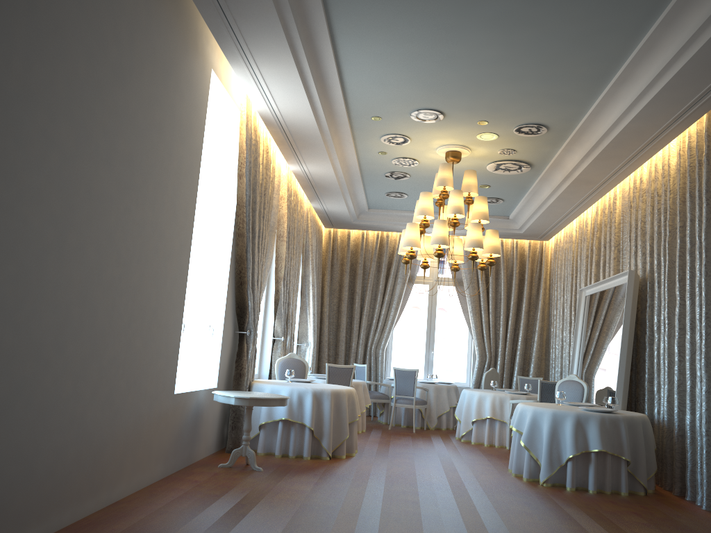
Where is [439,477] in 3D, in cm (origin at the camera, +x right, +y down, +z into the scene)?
(93, 232, 676)

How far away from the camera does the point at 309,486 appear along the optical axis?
5.84 metres

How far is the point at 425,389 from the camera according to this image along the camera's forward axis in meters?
11.1

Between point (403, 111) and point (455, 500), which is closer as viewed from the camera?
point (455, 500)

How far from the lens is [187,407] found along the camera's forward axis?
623cm

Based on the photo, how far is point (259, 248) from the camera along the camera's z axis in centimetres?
803

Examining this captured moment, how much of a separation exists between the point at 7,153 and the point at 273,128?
4.89m

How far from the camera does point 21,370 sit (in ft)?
11.4

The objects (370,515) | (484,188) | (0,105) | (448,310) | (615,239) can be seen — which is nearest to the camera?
(0,105)

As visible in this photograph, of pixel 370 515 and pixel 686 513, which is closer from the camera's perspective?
pixel 370 515

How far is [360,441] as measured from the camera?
9.14m

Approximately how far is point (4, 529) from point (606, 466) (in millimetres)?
5696

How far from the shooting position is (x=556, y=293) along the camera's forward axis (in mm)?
12837

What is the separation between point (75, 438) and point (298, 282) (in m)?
6.83

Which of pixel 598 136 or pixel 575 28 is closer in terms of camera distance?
pixel 575 28

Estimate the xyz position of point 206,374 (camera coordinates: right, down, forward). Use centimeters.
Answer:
(-175, 127, 723)

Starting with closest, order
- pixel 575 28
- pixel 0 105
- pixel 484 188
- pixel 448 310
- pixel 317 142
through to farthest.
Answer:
pixel 0 105 < pixel 575 28 < pixel 317 142 < pixel 484 188 < pixel 448 310

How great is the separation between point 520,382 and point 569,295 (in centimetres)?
193

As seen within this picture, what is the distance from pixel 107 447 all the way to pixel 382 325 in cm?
918

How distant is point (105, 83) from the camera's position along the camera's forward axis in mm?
4202

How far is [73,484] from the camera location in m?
4.11

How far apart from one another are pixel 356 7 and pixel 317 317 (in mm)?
8377

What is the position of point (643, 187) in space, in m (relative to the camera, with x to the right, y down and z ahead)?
(3.97, -1.09, 8.47)
